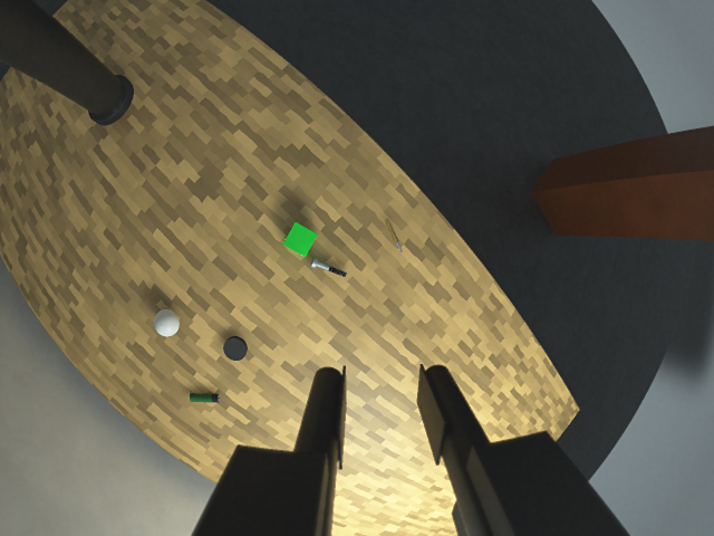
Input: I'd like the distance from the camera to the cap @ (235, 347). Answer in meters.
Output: 0.397 m, roughly.
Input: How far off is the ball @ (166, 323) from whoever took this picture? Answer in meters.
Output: About 0.347 m from the camera.
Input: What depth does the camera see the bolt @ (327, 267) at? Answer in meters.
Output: The depth is 0.416 m.
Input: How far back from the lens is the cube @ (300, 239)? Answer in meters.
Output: Its depth is about 0.381 m.
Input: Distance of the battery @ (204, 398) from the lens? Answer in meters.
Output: Around 0.389 m.
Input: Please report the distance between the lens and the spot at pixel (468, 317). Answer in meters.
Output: I'd estimate 0.488 m.
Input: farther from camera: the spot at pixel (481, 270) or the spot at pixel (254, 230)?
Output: The spot at pixel (481, 270) is the more distant one.
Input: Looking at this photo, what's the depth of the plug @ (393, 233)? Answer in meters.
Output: I'd estimate 0.437 m.
